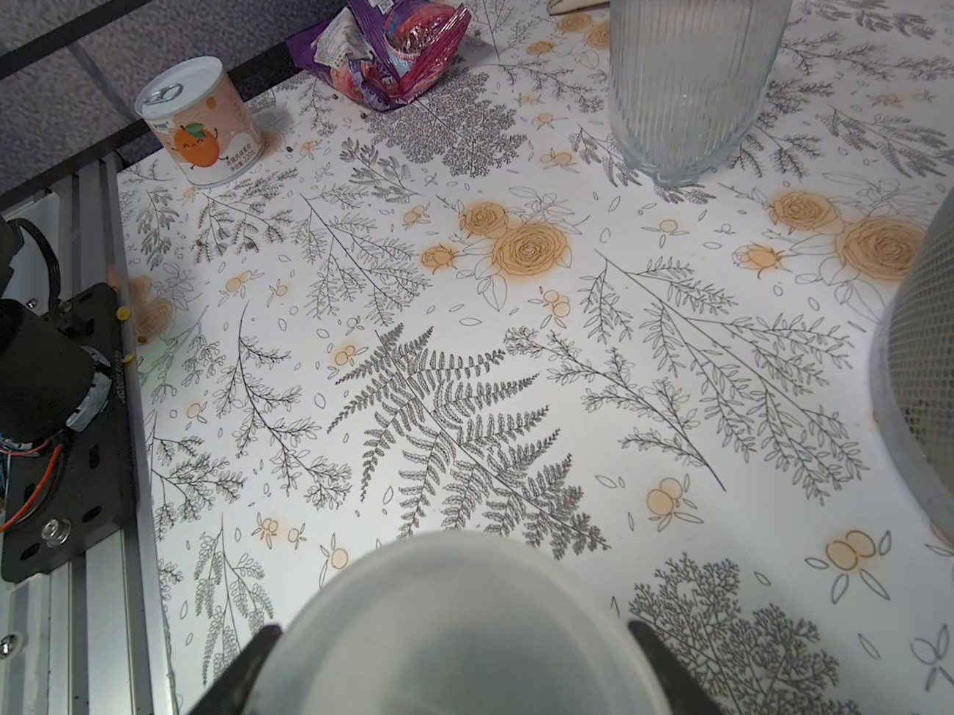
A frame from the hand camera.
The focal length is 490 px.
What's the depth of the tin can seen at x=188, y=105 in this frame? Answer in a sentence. Seen from the camera, the tin can seen at x=188, y=105 lies at a depth of 36.9 centimetres.
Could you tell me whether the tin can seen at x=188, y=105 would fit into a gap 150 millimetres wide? Yep
